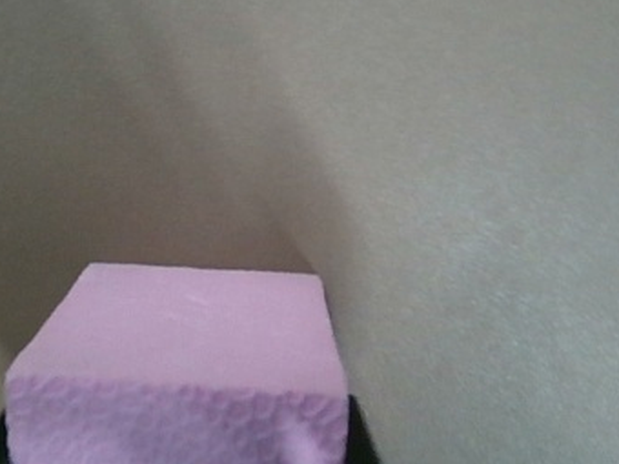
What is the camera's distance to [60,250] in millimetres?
176

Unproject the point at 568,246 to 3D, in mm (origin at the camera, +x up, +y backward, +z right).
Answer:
(-3, -182, 63)

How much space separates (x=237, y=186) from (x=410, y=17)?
5.7 centimetres

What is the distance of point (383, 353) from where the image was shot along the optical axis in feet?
0.62

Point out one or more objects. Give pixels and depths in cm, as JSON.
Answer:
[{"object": "pink block", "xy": [177, 439], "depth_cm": 12.4}]

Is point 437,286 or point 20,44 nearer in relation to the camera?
point 20,44

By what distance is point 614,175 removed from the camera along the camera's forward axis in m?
0.18

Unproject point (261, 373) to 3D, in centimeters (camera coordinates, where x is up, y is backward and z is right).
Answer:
(-2.5, -12.9, -0.9)

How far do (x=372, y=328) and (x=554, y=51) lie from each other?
0.08 m

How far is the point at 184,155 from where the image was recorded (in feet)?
0.56

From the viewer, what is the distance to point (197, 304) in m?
0.16

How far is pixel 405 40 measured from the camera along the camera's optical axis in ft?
0.55

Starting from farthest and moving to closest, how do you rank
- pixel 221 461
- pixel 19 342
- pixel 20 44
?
pixel 19 342 → pixel 20 44 → pixel 221 461

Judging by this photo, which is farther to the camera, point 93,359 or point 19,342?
point 19,342

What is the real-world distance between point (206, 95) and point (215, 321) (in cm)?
5.5

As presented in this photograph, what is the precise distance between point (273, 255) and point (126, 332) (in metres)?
0.05

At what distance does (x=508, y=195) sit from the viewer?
17.8cm

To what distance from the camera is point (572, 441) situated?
7.76 inches
